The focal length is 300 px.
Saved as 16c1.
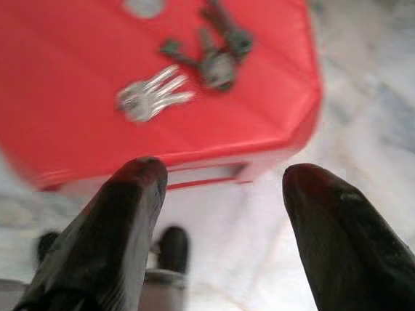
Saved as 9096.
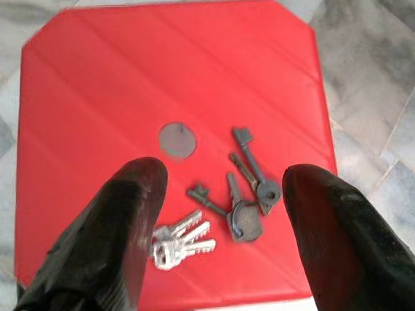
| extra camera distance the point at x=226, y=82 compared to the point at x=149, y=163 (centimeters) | 16.1 |
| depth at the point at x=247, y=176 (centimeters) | 23.7 |
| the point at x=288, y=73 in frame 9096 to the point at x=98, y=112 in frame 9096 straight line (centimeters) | 16.7 |
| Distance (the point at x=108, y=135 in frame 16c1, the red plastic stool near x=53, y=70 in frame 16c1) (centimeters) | 6.7 |
